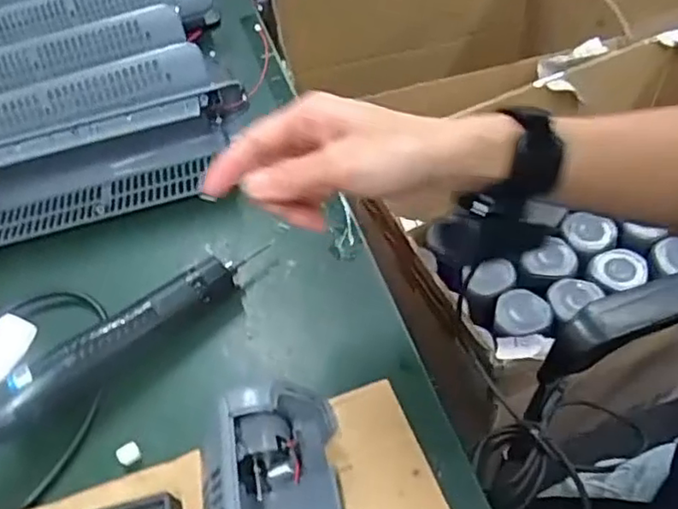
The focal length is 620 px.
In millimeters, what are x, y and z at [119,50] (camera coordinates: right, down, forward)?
(-223, -206, 624)

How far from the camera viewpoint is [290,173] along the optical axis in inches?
13.44

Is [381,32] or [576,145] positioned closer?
[576,145]

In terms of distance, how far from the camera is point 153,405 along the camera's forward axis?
443mm

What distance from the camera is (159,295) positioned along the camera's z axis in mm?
453

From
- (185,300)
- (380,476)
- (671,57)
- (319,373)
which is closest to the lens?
(380,476)

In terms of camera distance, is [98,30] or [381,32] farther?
[381,32]

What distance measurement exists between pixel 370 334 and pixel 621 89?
2.197 feet

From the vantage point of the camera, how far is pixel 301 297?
0.50 meters

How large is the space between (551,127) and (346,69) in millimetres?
944

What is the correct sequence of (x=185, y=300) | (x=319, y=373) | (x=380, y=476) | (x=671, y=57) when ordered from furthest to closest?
(x=671, y=57)
(x=319, y=373)
(x=185, y=300)
(x=380, y=476)

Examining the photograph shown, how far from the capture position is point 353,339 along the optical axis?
1.668 ft

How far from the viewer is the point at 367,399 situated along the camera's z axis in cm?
41.5

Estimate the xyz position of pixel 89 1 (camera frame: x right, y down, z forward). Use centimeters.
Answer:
(-27.1, -27.4, 66.7)

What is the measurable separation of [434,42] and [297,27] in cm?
26.2

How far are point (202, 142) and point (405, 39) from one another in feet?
2.47

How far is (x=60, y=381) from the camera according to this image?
41.0 cm

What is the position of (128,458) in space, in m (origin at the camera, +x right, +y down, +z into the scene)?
(-0.141, 0.137, 0.407)

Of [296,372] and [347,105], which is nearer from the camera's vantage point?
[347,105]

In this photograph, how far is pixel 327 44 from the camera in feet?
3.96

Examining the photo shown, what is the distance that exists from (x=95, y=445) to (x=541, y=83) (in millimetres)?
756

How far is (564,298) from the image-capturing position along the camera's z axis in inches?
35.26

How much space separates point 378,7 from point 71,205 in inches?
31.38
